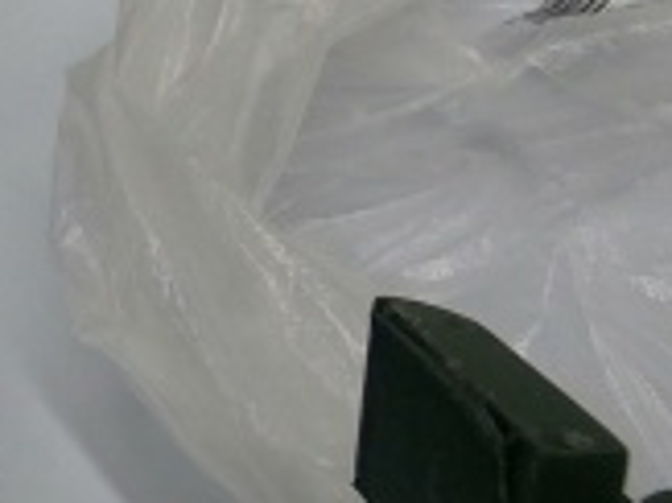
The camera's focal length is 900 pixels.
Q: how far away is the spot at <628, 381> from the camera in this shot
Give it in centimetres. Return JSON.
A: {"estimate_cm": 17.8}
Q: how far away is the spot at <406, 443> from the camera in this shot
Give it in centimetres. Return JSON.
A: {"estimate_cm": 9.3}
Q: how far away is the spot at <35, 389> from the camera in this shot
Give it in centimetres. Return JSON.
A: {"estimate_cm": 17.5}
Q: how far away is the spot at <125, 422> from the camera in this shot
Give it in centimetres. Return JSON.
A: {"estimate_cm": 17.1}
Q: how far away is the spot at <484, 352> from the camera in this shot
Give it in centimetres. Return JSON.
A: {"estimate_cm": 9.2}
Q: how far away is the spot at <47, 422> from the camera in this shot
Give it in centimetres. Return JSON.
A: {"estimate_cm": 17.1}
